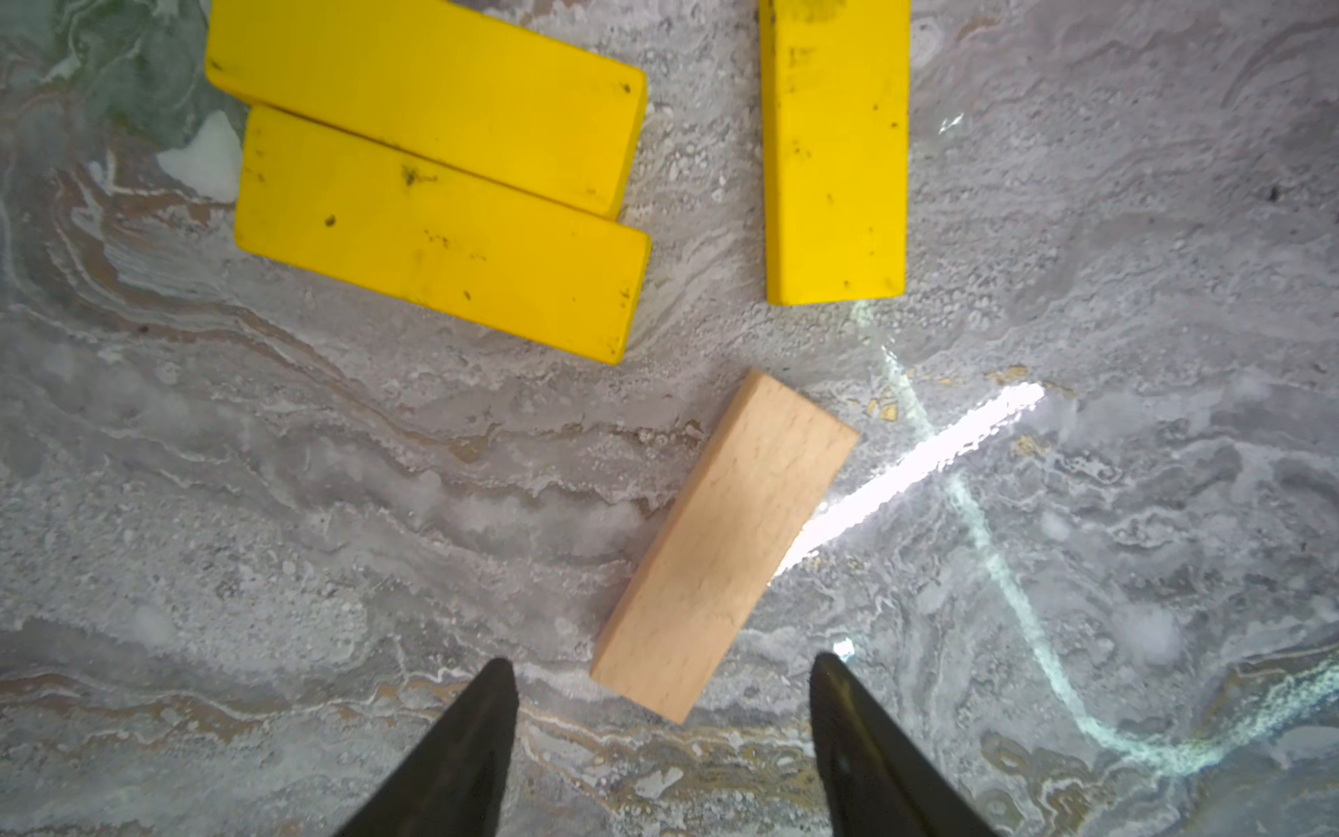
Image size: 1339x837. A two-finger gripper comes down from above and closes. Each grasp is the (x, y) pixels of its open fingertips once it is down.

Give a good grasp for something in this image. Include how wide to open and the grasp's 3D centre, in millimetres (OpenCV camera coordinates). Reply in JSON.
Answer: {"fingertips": [[630, 495], [792, 587]], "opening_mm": 53, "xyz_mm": [14, 35, 132]}

